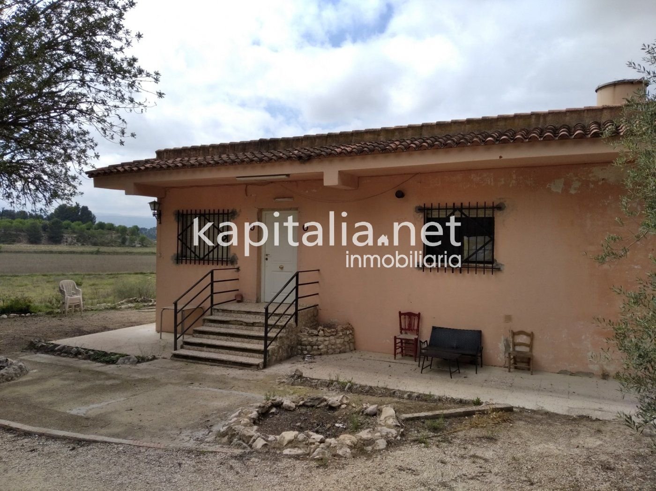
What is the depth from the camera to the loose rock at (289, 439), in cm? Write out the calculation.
Opposite edges: (279, 445), (297, 431)
Real size parallel to the image plane ~ 22.0 cm
Size in pixels = sqrt((297 - 279)**2 + (445 - 431)**2) = 23 px
Focal length ~ 460 px
Depth = focal length * real size / size in pixels = 460 * 22.0 / 23 = 440.0 cm
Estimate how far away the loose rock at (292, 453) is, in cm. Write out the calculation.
Opposite edges: (282, 452), (304, 452)
Real size parallel to the image plane ~ 21.3 cm
Size in pixels = 304 - 282 = 22 px
Depth = focal length * real size / size in pixels = 460 * 21.3 / 22 = 445.4 cm
